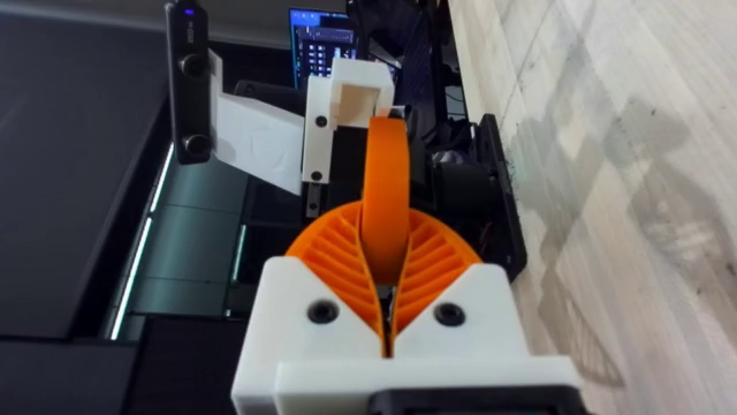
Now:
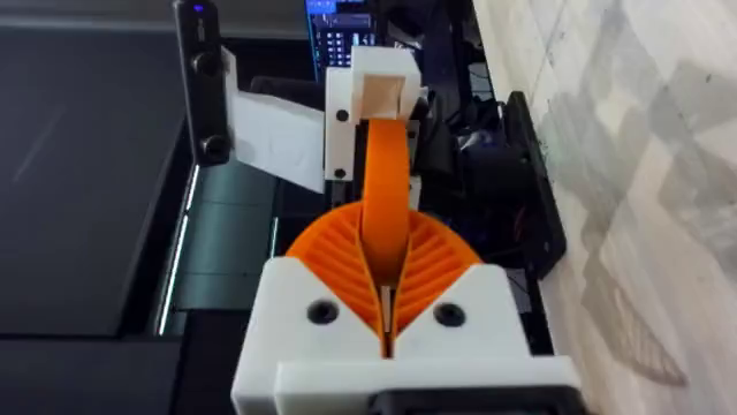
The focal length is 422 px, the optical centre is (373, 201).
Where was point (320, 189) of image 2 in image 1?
[297, 191]
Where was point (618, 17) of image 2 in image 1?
[581, 53]
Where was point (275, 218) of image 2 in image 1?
[243, 226]
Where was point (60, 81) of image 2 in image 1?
[25, 70]
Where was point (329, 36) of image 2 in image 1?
[311, 48]
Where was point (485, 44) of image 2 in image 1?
[462, 68]
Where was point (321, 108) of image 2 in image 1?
[302, 114]
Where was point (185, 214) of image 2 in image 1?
[149, 217]
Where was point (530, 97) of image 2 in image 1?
[500, 120]
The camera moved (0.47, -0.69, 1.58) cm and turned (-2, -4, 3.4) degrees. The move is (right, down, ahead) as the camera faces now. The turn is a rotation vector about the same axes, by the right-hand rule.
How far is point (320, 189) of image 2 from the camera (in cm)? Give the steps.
In image 1: (297, 191)
Lens distortion: small
With the camera's turn undone = (297, 191) rotated by (2, 4, -3.4) degrees = (326, 180)
Disparity in y = 180 − 189 = -9 px, too small to triangulate
Depth ≈ 31.3 cm
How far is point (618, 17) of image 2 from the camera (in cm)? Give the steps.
In image 1: (581, 53)
Lens distortion: small
With the camera's turn undone = (581, 53) rotated by (2, 4, -3.4) degrees = (612, 17)
Disparity in x = 612 − 618 = -6 px, too small to triangulate
Depth ≈ 28.8 cm
